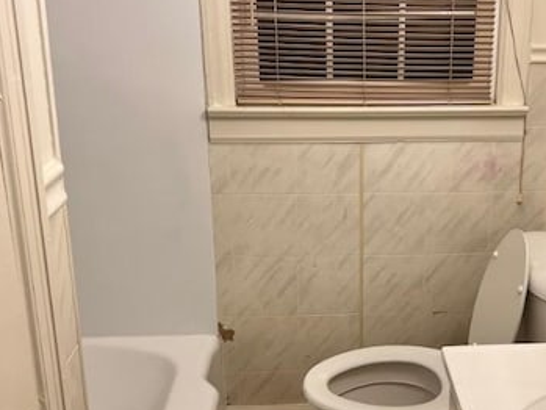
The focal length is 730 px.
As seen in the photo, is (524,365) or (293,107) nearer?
(524,365)

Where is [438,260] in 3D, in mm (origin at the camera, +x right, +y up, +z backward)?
(521, -175, -2259)

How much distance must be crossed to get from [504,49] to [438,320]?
2.87 feet

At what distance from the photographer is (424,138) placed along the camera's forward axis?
7.01 feet

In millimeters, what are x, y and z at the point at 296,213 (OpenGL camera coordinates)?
(73, -26, -2231)

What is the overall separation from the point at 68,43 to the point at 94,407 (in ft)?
3.52

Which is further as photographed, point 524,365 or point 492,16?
point 492,16

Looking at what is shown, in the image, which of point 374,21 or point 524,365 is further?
point 374,21

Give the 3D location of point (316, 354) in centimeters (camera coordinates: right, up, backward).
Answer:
(14, -49, -239)

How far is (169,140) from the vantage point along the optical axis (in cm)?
218

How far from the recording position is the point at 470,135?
213 cm

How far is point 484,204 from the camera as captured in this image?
220 centimetres

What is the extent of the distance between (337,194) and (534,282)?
2.21 ft

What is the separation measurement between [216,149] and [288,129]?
221 mm

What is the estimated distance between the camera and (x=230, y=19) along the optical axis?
209cm

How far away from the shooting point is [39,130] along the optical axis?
1005 millimetres

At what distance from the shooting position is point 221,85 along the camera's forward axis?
2131 mm

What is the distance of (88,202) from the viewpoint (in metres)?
2.26

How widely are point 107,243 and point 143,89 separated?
0.49 metres

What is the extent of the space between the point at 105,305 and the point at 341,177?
850mm

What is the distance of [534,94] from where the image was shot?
6.84ft
